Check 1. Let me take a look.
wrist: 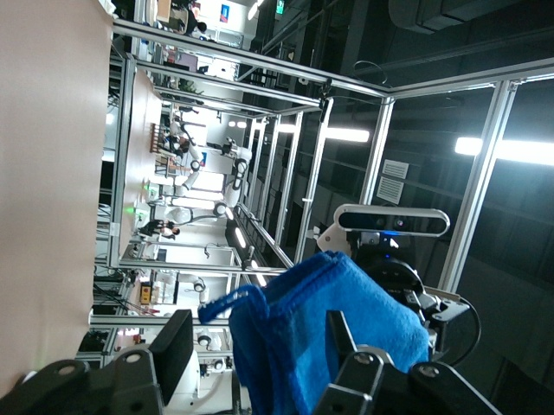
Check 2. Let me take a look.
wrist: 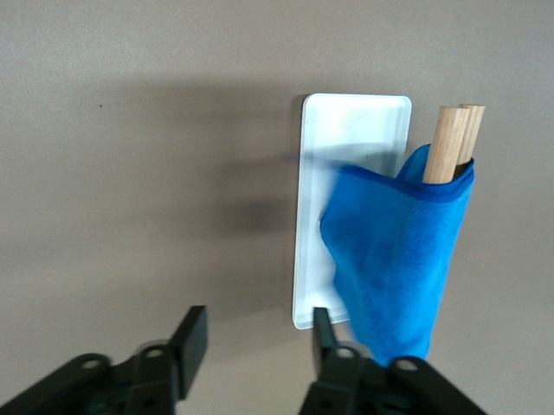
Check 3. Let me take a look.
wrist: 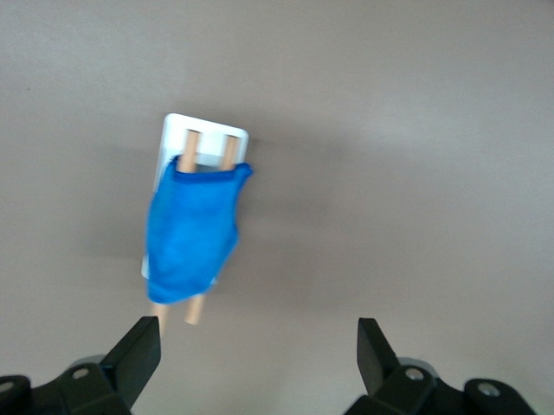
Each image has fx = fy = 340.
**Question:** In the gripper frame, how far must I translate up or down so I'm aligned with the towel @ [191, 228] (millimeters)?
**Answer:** up by 27

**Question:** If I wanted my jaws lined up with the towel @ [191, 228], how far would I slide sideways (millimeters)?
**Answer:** left by 83

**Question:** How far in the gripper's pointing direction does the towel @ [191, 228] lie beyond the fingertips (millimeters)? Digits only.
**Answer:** 194

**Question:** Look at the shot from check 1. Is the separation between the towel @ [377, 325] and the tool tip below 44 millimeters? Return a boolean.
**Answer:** False

